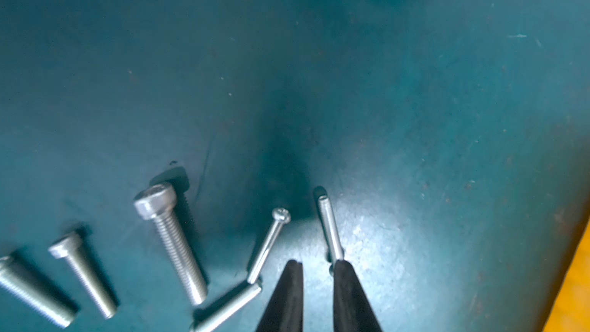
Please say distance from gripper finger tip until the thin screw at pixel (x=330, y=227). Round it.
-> 0.02 metres
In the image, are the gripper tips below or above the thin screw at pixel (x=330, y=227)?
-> below
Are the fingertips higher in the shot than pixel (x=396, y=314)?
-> yes
